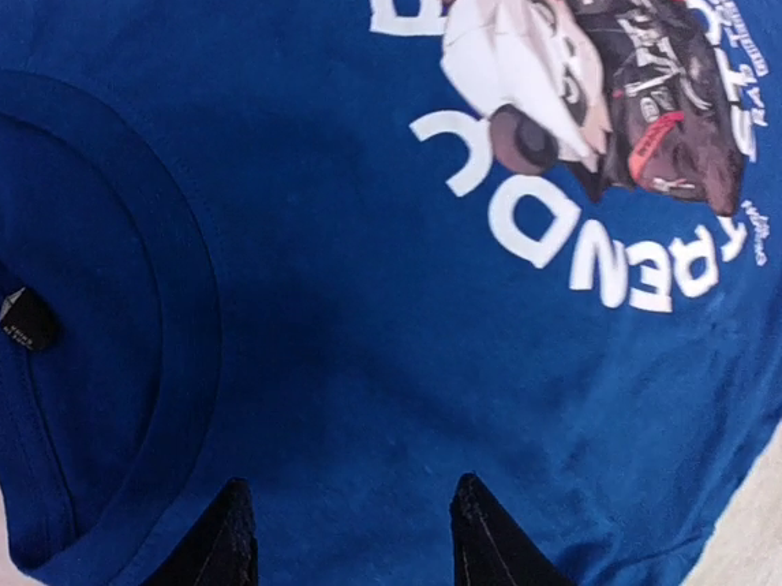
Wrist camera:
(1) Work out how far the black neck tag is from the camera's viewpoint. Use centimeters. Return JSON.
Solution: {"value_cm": 11.5}
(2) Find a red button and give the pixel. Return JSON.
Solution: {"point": null}
